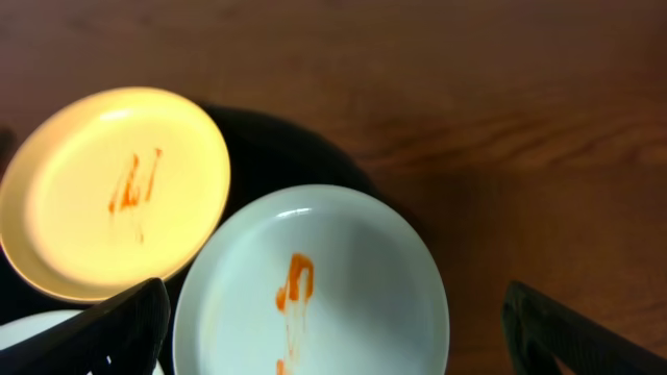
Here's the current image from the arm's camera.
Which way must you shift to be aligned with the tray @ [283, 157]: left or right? Left.
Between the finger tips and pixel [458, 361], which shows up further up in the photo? The finger tips.
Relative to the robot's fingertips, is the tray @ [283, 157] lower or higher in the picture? Higher.
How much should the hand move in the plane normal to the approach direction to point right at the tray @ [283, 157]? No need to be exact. Left: 4 centimetres; down: 4 centimetres.
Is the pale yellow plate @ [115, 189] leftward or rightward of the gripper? Left.
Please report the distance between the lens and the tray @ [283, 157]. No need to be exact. 31 centimetres.
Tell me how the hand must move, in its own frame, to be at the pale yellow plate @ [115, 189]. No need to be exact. Left: 19 centimetres; down: 5 centimetres; forward: 19 centimetres.
